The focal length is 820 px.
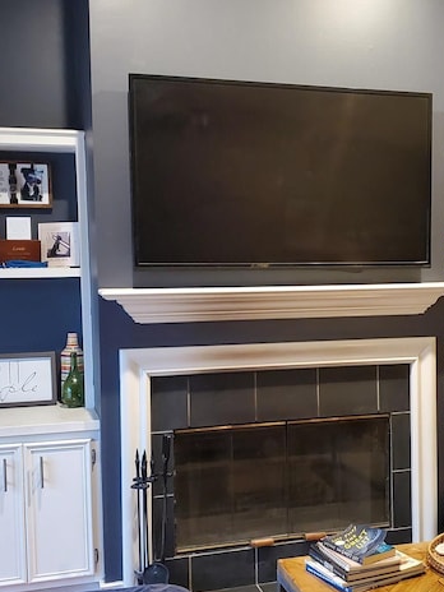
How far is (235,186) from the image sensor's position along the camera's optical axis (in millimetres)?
3537

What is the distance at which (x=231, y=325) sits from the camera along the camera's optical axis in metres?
3.60

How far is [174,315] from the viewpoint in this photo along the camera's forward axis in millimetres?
3506

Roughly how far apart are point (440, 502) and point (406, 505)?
0.17 m

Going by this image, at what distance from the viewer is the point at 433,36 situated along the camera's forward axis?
382 centimetres

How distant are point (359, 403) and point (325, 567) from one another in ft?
4.40

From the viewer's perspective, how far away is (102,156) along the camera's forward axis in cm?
347

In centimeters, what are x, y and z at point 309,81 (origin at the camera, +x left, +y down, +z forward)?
(-39, -96, 368)

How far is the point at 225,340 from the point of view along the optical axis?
3590 millimetres

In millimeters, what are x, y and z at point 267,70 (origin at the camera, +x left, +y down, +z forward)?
(-203, -986, 3632)

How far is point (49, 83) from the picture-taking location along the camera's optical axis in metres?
3.99

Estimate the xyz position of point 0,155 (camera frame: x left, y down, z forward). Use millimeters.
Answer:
(1025, -654, 3961)

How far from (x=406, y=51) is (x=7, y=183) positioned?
1961 millimetres

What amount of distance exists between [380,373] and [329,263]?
602 millimetres

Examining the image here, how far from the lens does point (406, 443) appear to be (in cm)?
384

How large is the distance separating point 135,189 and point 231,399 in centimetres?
101

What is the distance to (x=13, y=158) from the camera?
3974 mm

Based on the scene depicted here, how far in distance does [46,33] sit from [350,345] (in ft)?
6.67
